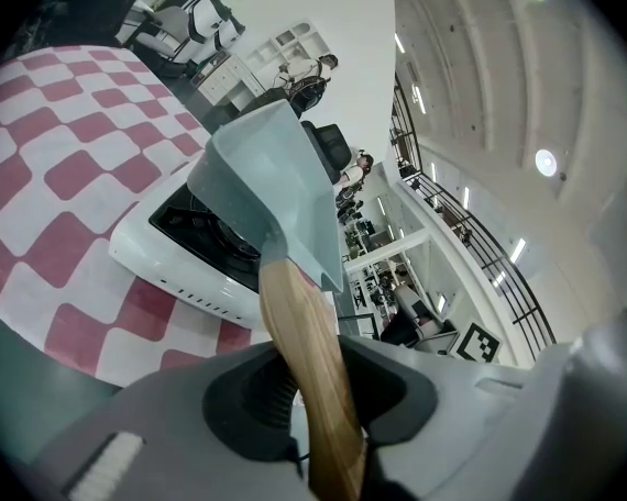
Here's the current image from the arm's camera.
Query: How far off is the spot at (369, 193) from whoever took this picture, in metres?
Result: The spot at (369, 193) sits about 6.742 metres away.
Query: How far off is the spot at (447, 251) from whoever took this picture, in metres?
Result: The spot at (447, 251) sits about 3.241 metres away.
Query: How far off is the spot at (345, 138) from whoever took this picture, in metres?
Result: The spot at (345, 138) sits about 2.908 metres away.
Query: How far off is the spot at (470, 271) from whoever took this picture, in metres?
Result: The spot at (470, 271) sits about 2.697 metres away.
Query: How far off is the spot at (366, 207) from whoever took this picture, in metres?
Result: The spot at (366, 207) sits about 7.093 metres away.
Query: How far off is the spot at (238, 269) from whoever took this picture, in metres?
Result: The spot at (238, 269) sits about 0.230 metres away.
